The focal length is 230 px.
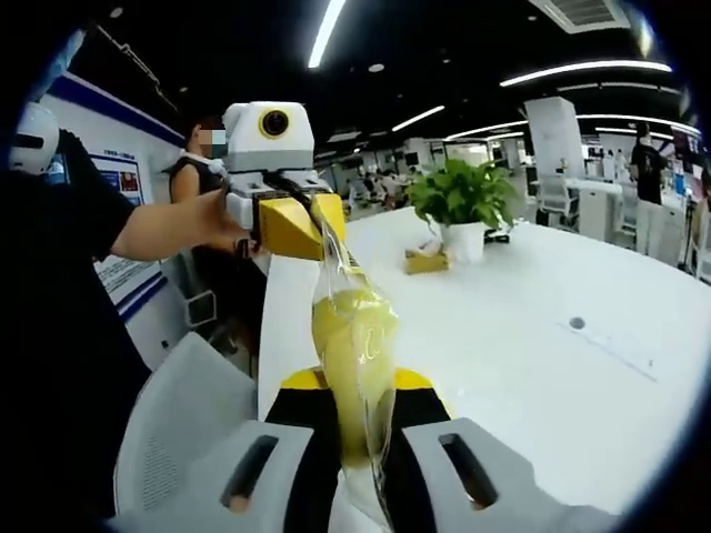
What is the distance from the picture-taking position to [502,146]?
4.075 meters

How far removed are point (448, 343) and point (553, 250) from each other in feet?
1.897

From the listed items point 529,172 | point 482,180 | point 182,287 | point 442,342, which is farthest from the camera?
point 529,172

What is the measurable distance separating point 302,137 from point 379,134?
19.746ft

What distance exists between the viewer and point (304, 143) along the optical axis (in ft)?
0.591

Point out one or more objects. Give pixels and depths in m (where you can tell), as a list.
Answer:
- grey chair (178, 433)
- potted plant (461, 205): 0.610 m
- white tabletop (533, 333): 0.335 m

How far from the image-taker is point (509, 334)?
36.0 cm

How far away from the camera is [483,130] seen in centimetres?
419.1

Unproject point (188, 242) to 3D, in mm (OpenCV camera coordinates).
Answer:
(-214, -25, 241)

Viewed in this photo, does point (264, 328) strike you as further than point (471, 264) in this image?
No

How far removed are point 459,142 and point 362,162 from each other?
8.116 feet

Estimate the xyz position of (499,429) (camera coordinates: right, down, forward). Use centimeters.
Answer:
(18.3, 21.5, 20.4)

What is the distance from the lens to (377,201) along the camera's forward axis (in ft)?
18.765

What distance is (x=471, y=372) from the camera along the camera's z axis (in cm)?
31.4

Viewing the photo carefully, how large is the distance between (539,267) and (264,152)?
720 mm

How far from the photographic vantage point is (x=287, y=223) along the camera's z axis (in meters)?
0.103

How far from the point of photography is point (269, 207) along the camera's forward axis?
0.353ft

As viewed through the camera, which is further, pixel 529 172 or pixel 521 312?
pixel 529 172
